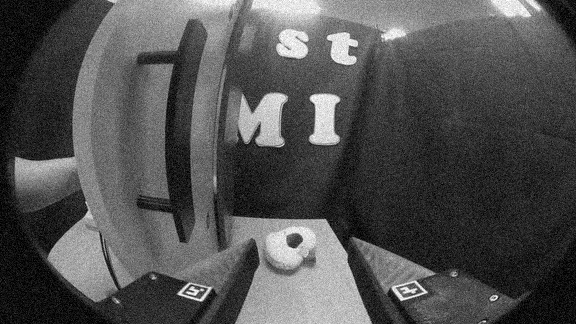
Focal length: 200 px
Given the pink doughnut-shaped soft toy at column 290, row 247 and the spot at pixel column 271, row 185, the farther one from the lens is the spot at pixel column 271, row 185.
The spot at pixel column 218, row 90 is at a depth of 35 centimetres.
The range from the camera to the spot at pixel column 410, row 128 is 72 centimetres.
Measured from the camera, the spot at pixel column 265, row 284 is 46 centimetres away.
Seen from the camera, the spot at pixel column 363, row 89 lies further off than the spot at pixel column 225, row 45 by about 63 centimetres.
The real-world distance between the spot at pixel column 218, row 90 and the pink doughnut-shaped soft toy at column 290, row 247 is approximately 50 centimetres.
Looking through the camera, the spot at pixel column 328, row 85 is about 92 centimetres away.
